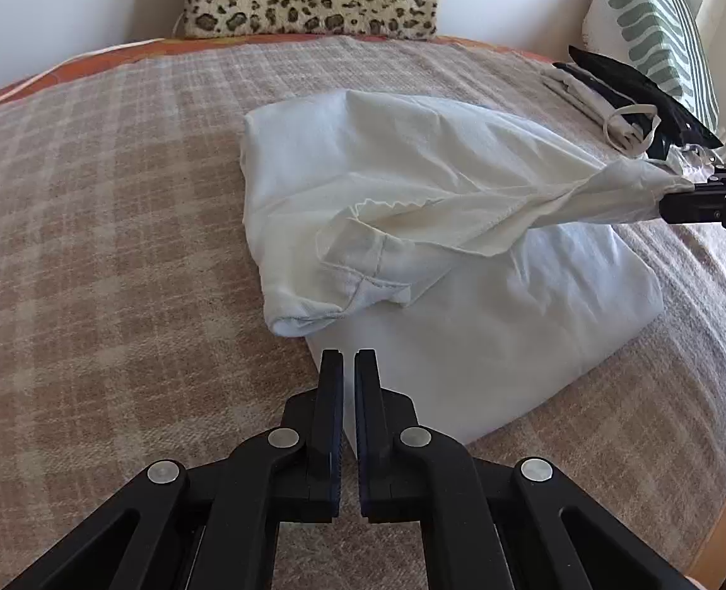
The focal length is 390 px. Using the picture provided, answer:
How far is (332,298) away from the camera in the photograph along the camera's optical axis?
13.0 centimetres

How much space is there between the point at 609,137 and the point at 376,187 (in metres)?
0.38

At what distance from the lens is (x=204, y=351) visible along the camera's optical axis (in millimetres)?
141

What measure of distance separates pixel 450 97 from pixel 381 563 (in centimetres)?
36.1

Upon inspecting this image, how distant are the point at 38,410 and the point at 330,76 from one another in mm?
335

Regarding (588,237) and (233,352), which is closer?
(233,352)

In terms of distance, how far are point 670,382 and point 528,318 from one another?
0.11m

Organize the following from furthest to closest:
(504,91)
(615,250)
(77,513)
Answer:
(504,91), (615,250), (77,513)

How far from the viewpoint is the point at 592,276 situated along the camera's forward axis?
19.5 cm

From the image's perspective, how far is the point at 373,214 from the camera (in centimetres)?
13.8

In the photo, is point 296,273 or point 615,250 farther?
point 615,250

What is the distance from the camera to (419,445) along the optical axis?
7.4 centimetres

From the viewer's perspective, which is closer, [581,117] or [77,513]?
[77,513]

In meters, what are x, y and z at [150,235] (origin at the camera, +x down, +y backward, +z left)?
(-0.028, -0.169, 0.105)

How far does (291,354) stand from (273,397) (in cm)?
1.9

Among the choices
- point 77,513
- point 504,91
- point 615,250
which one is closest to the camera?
point 77,513

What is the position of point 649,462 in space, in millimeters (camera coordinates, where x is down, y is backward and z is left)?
(86, -138, -140)

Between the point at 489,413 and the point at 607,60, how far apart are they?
1.774 ft

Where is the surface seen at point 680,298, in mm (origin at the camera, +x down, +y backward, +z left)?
(9, -208, -227)

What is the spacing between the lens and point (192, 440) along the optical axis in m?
0.12

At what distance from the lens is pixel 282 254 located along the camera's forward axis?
0.14m

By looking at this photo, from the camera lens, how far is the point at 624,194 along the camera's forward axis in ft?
0.52

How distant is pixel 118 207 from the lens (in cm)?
17.6
